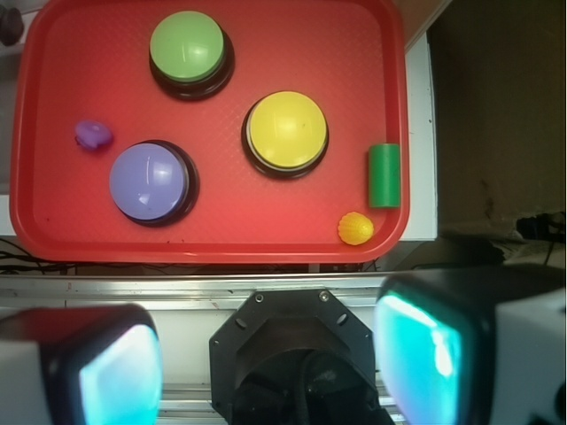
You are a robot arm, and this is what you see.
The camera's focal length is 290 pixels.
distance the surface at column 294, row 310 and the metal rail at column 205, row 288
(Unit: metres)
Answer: 0.094 m
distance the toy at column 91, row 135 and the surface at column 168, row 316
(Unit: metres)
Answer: 0.197 m
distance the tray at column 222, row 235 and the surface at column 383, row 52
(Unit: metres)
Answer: 0.270 m
